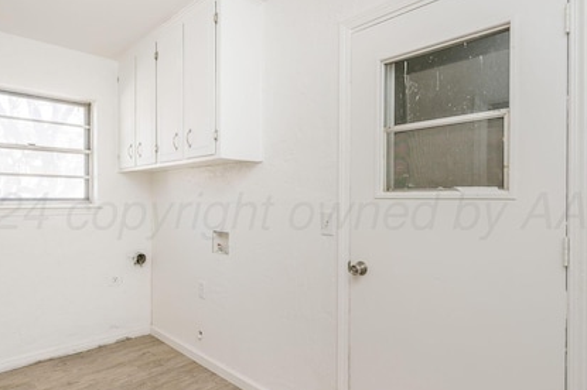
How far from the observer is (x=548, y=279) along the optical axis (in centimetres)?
135

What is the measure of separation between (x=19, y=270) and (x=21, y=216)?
416 millimetres

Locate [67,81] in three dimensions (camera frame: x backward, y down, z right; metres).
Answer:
(-2.98, -0.94, -1.88)

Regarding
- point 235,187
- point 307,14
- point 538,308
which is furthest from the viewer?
point 235,187

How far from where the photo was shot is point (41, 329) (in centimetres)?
276

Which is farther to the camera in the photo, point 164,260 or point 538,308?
point 164,260

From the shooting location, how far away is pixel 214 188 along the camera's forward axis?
8.93ft

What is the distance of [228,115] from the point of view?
87.1 inches

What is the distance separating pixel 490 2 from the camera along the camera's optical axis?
1.52 metres

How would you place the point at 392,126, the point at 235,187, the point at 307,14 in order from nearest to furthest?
the point at 392,126 < the point at 307,14 < the point at 235,187

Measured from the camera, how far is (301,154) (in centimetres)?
213

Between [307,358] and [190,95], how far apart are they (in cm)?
176

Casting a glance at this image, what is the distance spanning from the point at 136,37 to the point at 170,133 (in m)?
0.92

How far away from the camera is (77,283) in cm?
297

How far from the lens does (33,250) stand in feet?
9.01

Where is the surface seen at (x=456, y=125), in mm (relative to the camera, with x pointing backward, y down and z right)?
(-1599, -280, 652)

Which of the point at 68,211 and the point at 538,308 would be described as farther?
the point at 68,211

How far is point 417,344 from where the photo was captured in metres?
1.64

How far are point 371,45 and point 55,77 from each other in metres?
2.54

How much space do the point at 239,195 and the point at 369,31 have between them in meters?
1.25

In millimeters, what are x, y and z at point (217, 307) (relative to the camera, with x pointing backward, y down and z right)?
(-2671, 836, -574)

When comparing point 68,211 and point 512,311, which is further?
point 68,211

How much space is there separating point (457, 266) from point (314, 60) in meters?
1.28
